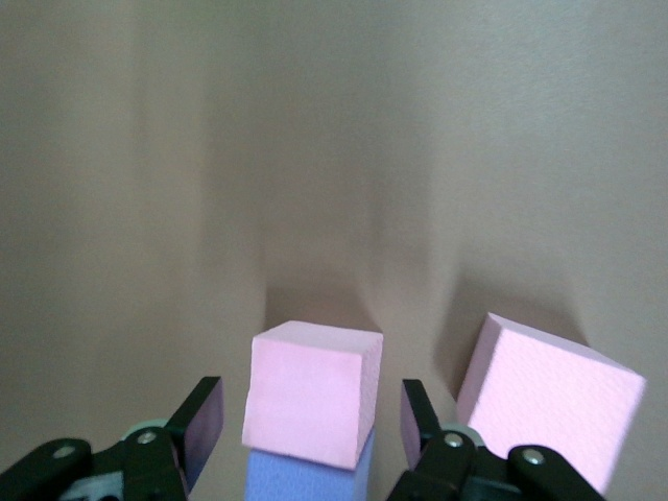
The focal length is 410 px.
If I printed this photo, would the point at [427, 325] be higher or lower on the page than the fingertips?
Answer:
In the photo, the point at [427, 325] appears higher than the fingertips.
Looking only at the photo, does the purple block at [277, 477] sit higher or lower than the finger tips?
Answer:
In the photo, the purple block at [277, 477] appears lower than the finger tips.
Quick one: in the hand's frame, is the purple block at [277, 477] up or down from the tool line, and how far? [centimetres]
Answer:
It's 4.8 cm down.
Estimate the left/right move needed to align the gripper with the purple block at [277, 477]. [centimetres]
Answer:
Should be 1.9 cm to the left.
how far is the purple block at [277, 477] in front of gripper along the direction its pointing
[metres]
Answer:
I'd say 0.026 m.
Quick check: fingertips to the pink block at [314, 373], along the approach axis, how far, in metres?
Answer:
0.030 m more.
